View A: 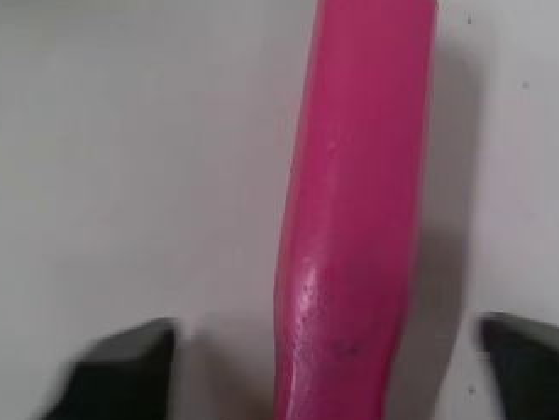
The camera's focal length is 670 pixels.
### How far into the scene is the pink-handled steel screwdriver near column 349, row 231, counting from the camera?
9.3 cm

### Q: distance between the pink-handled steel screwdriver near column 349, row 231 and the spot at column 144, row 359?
3.3 cm

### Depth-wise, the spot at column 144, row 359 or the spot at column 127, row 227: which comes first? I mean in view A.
The spot at column 144, row 359

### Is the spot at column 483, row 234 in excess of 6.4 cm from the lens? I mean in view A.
Yes

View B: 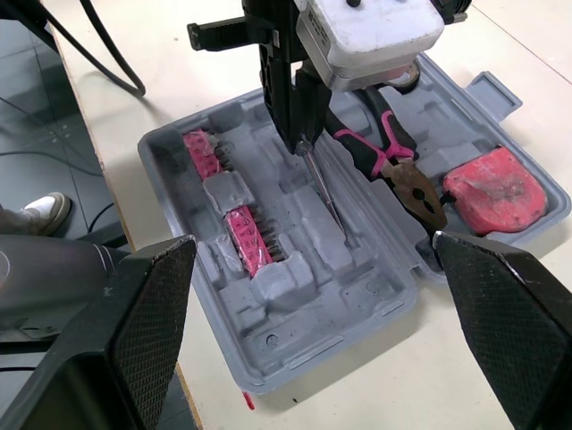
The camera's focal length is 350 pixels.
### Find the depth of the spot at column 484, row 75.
26.4 cm

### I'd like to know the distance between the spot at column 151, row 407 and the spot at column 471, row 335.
7.4 cm

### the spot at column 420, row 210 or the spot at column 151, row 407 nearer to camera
The spot at column 151, row 407

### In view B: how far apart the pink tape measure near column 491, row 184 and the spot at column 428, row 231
5.5 cm

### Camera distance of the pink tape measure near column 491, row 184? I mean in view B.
23.5 cm

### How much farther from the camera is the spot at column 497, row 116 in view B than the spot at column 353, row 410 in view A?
17.4 cm

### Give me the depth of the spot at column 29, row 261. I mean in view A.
10.8 cm

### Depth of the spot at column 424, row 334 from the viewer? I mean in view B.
21.2 cm

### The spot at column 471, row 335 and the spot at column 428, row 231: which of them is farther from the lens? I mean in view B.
The spot at column 428, row 231

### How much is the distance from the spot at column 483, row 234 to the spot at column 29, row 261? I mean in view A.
7.4 cm

